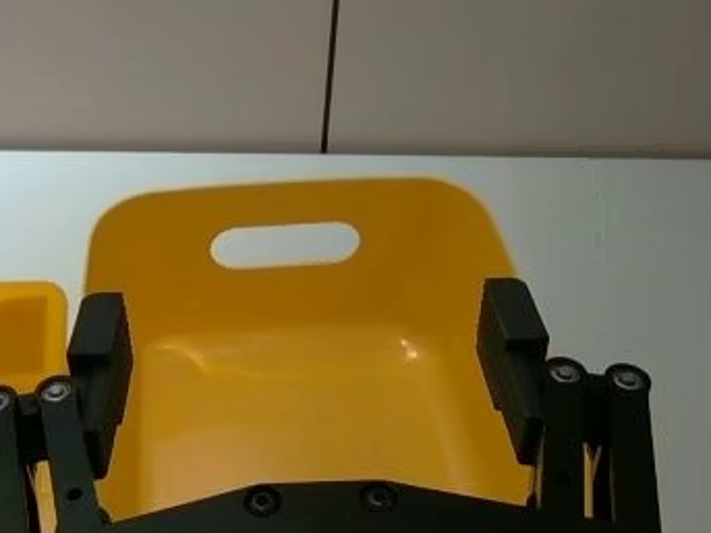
Along the camera's viewing axis, the spot at pixel (434, 229) is forty-six centimetres out.
The camera is separated from the spot at pixel (550, 150) by sixty-four centimetres.
From the camera's viewpoint, the farther of the spot at pixel (256, 397) and the spot at pixel (117, 142) is the spot at pixel (117, 142).
From the lens, the spot at pixel (65, 262) is about fifty-four centimetres away.
